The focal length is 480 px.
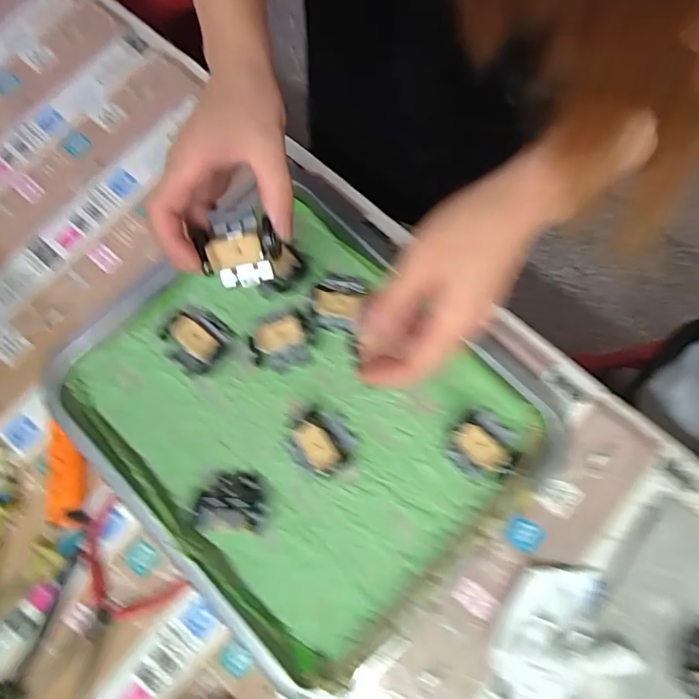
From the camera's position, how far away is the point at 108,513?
1.142ft

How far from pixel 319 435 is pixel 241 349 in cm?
9.4

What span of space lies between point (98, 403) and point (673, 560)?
42.5 cm

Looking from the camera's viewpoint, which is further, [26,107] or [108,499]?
[26,107]

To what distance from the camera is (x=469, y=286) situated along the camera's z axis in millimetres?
243

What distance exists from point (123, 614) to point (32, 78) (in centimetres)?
46.2

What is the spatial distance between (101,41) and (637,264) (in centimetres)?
130.1

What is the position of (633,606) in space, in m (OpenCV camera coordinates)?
(0.191, 0.173, 0.318)

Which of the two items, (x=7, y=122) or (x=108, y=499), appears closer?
(x=108, y=499)

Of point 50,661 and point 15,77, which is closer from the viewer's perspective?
point 50,661

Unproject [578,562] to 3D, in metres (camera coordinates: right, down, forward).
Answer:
(0.159, 0.147, 0.328)

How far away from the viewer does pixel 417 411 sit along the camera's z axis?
1.157 ft

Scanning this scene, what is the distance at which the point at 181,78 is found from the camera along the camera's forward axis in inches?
17.27

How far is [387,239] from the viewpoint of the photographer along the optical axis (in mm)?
397

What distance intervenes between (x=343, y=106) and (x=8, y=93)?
305 mm

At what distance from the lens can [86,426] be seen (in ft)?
1.144

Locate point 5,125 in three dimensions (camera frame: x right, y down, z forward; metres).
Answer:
(-0.305, -0.199, 0.431)

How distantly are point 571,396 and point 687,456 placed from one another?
9.6cm

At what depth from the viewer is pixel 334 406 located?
1.157ft

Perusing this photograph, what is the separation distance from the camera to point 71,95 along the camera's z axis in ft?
1.422

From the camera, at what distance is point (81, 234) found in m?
0.402
